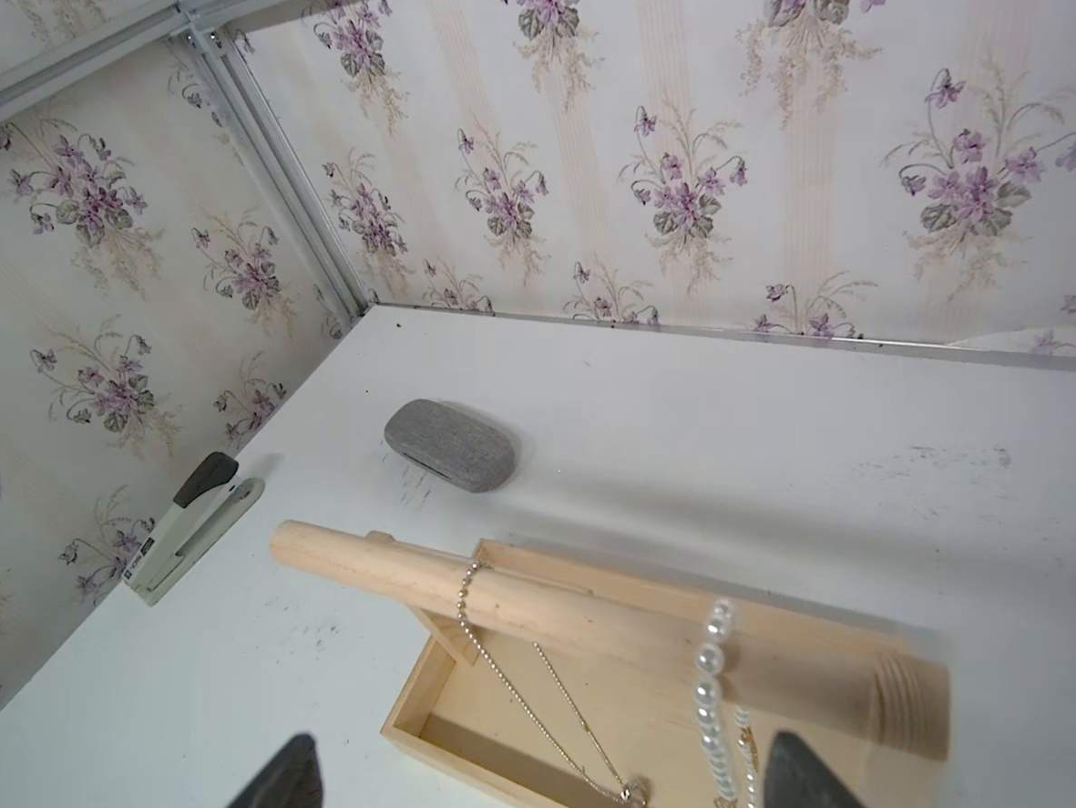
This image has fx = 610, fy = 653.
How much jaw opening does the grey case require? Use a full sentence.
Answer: The grey case is roughly 6.3 cm across.
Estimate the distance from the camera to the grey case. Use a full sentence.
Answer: The camera is separated from the grey case by 60.7 cm.
